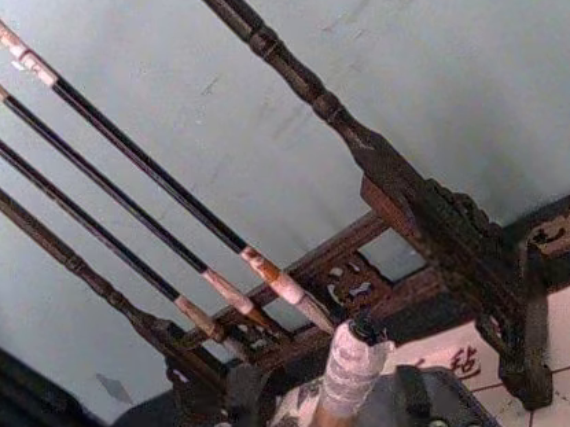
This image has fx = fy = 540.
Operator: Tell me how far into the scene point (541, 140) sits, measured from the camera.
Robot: Approximately 33.9 cm
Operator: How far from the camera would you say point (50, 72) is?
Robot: Approximately 28.9 cm
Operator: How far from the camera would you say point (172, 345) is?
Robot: Approximately 42.0 cm
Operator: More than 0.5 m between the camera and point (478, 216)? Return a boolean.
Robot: False
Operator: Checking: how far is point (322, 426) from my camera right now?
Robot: Approximately 15.7 cm
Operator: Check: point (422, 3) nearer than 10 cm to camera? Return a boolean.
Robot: False
